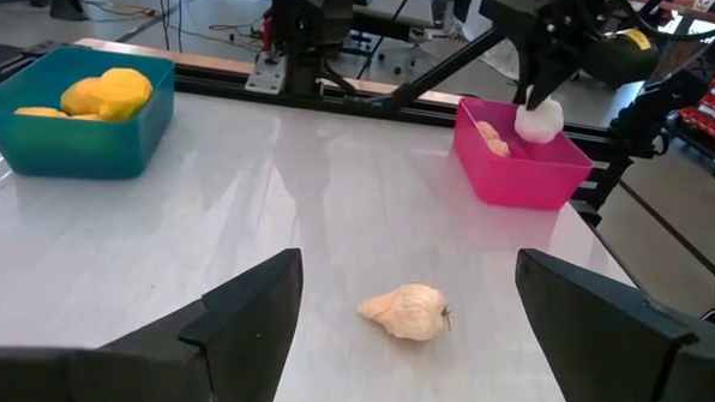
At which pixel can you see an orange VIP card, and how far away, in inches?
No orange VIP card in this image
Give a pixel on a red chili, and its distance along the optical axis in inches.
Not visible
